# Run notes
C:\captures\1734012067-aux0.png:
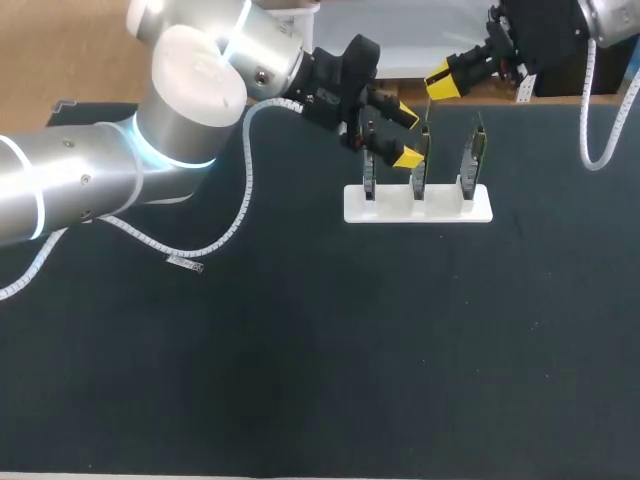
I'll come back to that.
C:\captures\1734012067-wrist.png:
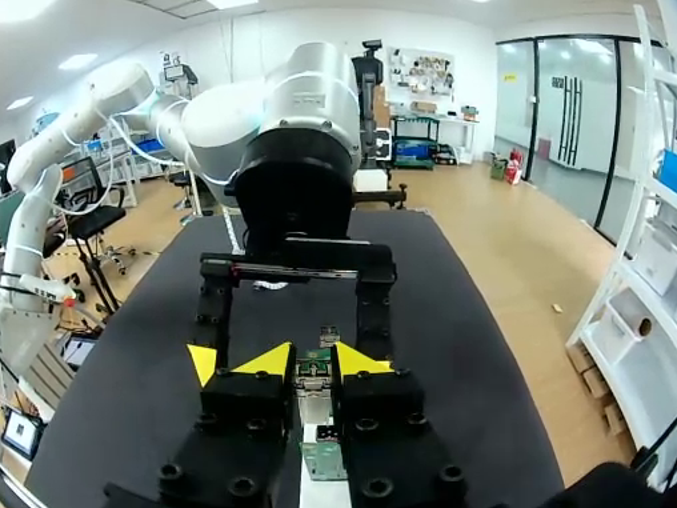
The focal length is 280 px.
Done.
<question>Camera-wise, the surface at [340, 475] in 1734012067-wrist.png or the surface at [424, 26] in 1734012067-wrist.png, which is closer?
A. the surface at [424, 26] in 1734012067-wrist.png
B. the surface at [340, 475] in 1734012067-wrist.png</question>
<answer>B</answer>
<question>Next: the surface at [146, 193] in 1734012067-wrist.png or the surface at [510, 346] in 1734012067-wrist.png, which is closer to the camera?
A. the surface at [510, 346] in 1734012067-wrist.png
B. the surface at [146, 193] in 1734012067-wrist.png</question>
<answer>A</answer>
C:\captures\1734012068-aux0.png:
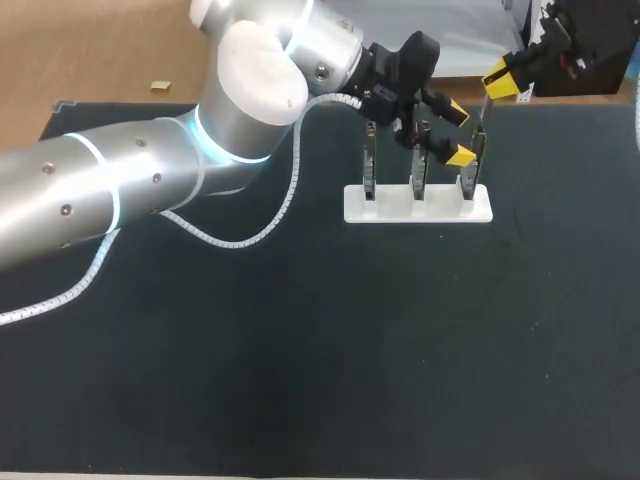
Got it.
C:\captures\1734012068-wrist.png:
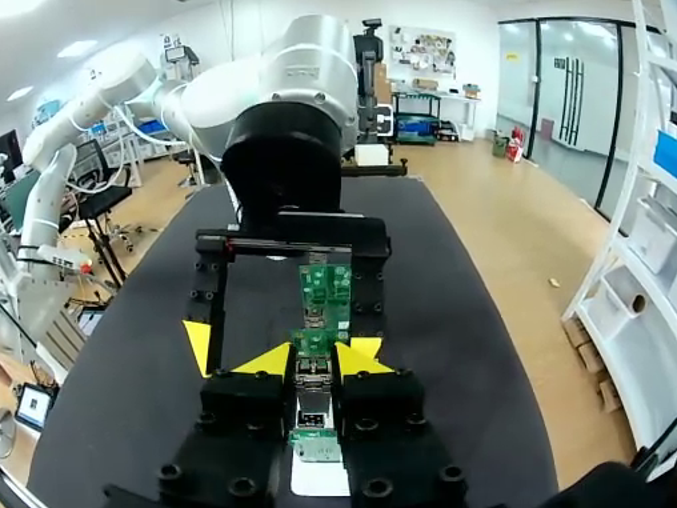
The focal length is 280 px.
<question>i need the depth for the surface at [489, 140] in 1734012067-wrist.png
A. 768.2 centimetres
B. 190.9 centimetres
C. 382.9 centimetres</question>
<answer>C</answer>
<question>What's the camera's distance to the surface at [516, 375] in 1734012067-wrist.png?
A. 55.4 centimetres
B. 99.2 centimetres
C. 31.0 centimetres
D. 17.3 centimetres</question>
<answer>C</answer>
